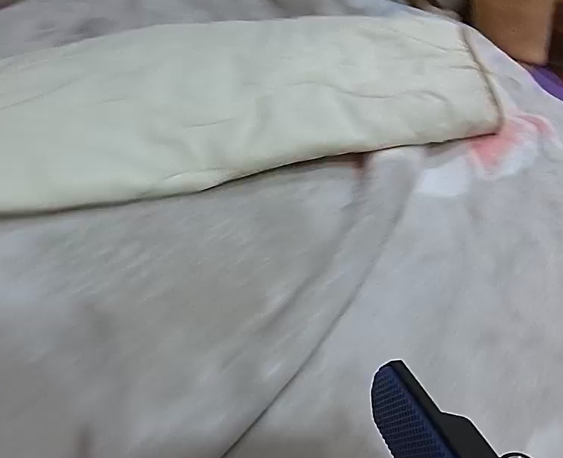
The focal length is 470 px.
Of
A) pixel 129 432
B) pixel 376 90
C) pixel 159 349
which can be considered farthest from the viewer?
pixel 376 90

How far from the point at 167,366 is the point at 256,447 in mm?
57

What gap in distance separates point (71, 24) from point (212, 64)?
0.19m

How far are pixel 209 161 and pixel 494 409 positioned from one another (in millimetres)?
220

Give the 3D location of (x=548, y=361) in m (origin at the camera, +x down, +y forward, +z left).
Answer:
(0.063, 0.203, -0.139)

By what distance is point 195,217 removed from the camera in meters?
0.27

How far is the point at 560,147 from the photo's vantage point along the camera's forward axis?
0.32 m

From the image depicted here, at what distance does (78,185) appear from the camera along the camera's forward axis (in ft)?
0.93

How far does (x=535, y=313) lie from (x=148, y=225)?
0.739 feet

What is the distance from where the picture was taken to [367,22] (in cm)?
37.2

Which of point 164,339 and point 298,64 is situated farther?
point 298,64

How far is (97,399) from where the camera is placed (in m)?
0.19

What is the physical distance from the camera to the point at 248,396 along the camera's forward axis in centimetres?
19.2

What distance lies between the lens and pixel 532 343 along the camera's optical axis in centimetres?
21.1

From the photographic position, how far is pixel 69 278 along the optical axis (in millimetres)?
237

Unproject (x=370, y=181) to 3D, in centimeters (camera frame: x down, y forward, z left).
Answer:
(-2.8, 28.0, -5.5)

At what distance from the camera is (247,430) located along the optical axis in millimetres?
182

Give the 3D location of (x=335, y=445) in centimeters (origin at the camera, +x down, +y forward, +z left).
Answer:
(8.8, 17.7, -2.5)

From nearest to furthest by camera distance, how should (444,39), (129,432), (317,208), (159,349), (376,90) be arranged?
(129,432) → (159,349) → (317,208) → (376,90) → (444,39)

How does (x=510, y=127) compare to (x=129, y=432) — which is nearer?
(x=129, y=432)

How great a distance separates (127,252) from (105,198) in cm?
4.8

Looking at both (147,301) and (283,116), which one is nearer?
(147,301)

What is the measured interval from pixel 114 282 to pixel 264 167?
0.12 meters
